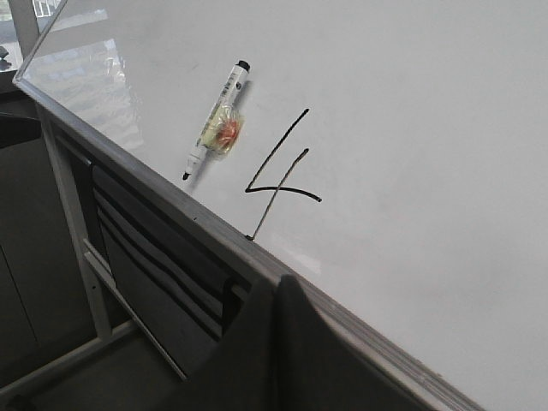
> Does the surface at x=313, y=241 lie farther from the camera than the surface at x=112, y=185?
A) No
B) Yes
A
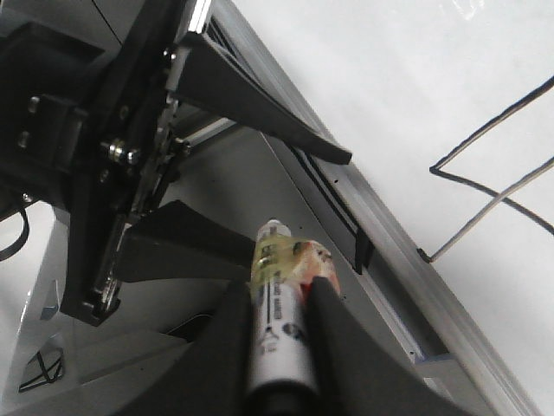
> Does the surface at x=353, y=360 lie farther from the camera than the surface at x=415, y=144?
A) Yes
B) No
B
